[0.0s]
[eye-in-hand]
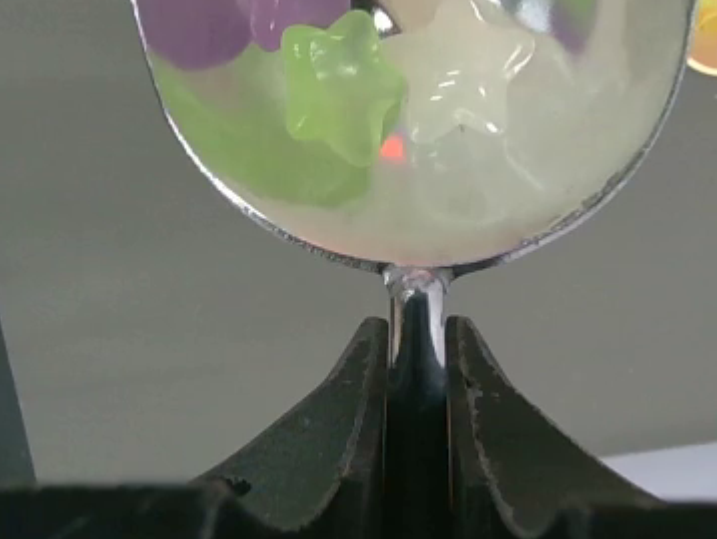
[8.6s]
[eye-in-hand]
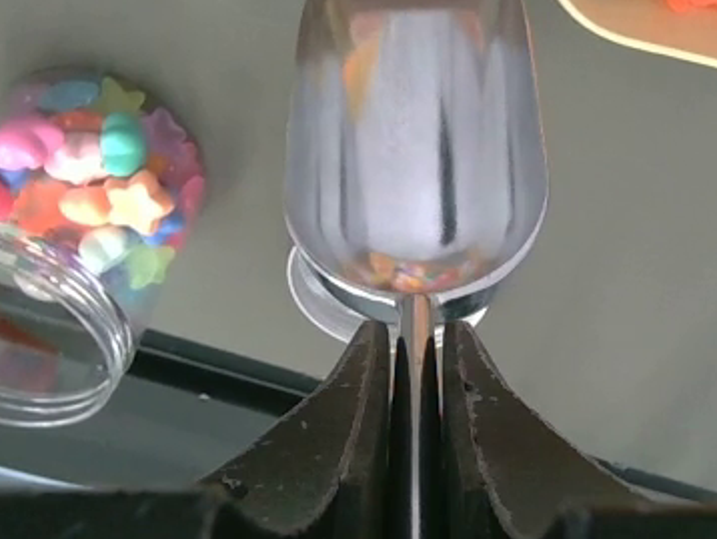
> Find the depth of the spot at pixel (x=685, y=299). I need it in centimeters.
33.9
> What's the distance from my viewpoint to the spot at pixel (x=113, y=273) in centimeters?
29.9
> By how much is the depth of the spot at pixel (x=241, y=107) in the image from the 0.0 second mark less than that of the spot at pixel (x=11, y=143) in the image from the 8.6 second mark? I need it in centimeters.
16.7
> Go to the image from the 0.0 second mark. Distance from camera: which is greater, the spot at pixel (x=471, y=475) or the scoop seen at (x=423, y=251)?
scoop seen at (x=423, y=251)
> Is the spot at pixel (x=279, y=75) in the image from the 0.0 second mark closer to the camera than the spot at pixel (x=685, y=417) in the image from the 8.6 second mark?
Yes.
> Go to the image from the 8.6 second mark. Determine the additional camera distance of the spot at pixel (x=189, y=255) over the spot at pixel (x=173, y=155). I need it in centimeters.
5.7
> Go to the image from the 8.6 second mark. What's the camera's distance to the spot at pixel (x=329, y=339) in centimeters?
38.7
